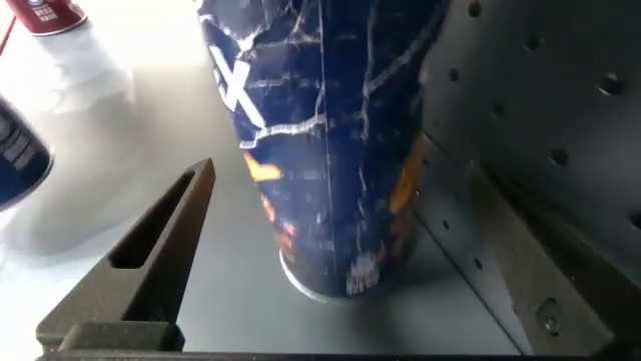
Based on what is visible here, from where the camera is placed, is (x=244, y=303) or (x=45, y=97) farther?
(x=45, y=97)

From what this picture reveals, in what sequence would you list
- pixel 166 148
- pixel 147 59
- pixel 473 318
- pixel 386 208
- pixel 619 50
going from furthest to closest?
pixel 147 59, pixel 166 148, pixel 473 318, pixel 386 208, pixel 619 50

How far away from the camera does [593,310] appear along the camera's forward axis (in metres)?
0.065

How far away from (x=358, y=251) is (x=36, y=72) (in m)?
0.396

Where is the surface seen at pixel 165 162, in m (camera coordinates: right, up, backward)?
(-0.112, 0.012, -0.238)

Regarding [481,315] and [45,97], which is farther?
[45,97]

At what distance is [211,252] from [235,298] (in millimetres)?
33

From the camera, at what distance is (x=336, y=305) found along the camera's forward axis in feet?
0.545

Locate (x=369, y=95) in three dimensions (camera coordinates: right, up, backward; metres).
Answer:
(0.011, 0.018, -0.070)

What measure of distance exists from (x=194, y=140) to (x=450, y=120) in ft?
0.613

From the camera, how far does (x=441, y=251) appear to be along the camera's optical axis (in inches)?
7.08

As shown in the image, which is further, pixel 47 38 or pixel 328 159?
pixel 47 38

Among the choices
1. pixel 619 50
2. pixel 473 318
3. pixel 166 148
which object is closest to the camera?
pixel 619 50

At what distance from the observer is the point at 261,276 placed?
17.9cm

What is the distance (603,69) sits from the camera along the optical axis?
8.0cm

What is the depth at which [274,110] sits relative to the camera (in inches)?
2.91

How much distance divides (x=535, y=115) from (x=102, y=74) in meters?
0.367

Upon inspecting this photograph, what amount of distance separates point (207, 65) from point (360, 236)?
26.7 centimetres

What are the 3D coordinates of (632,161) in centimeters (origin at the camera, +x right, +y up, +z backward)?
(7.9, 0.4, -8.1)

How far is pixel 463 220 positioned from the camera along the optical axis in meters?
0.155

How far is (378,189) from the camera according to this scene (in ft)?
0.322

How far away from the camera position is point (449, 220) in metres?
0.166

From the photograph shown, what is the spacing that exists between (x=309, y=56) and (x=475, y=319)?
152mm
